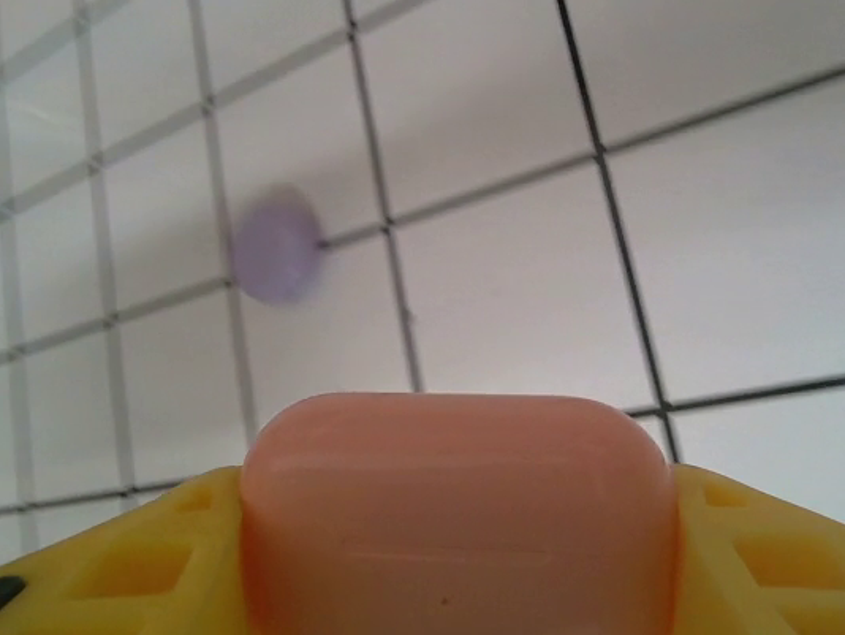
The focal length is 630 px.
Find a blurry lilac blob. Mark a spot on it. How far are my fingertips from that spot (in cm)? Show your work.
Where the fingertips would meet: pixel (459, 509), depth ≈ 9.3 cm
Blurry lilac blob: pixel (276, 249), depth ≈ 29.0 cm
Ahead = object depth − fingertip depth = 29.0 − 9.3 = 19.7 cm
Right of the fingertips ≈ -8.1 cm
Down from the fingertips ≈ -4.8 cm
Straight-line distance = √(ahead² + right² + down²) = √(19.7² + (-8.1)² + (-4.8)²) = 21.8 cm
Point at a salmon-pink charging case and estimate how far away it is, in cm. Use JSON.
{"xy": [458, 501], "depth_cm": 7.7}
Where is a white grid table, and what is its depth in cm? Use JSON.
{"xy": [700, 130], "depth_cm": 22.8}
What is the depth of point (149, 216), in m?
0.362
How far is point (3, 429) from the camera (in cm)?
41.5
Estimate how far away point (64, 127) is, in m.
0.407
